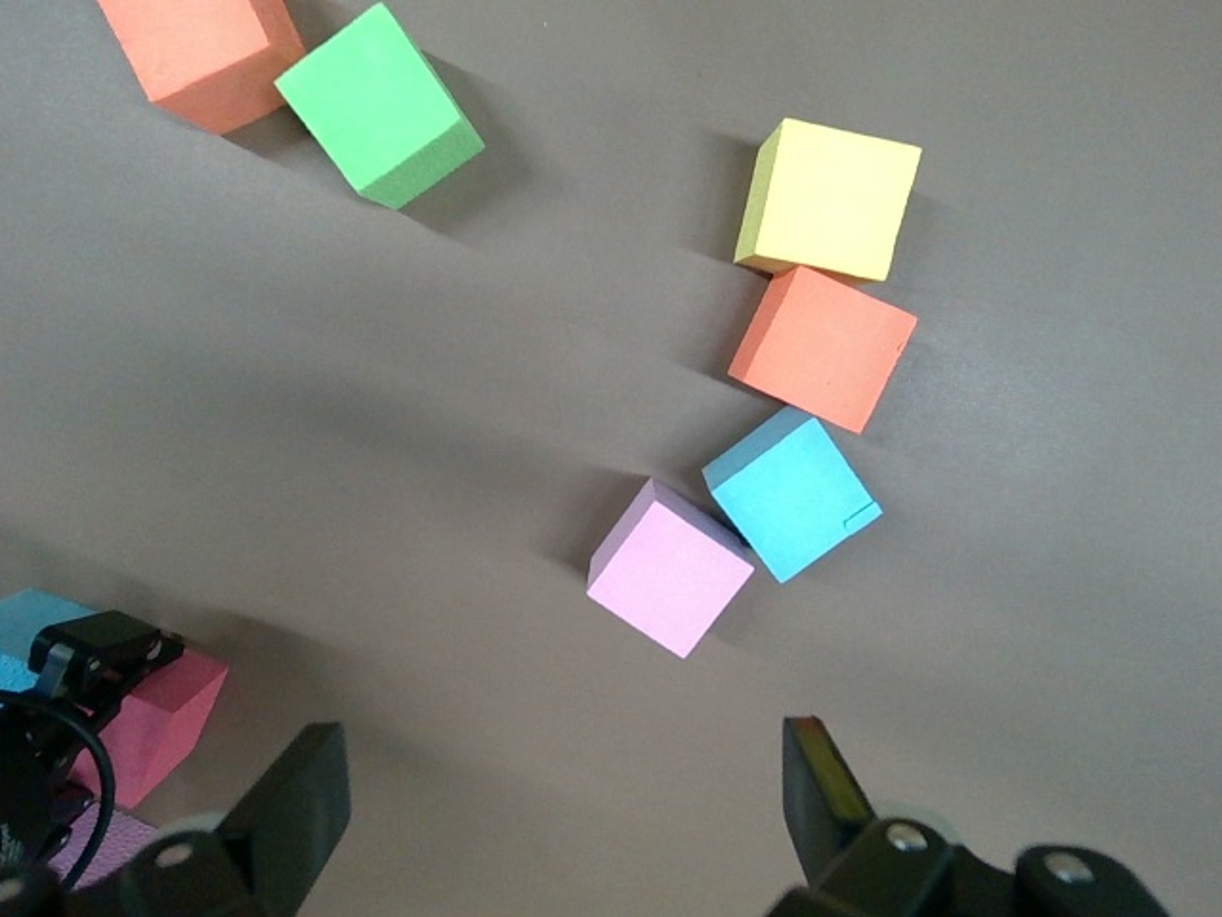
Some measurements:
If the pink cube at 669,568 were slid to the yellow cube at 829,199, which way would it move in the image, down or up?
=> up
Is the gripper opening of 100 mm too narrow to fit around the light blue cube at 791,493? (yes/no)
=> no
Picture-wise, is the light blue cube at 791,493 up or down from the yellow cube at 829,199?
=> down
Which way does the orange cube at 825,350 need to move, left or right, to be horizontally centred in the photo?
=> left
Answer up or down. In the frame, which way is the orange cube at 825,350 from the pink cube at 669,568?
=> up
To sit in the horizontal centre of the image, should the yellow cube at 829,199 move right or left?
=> left
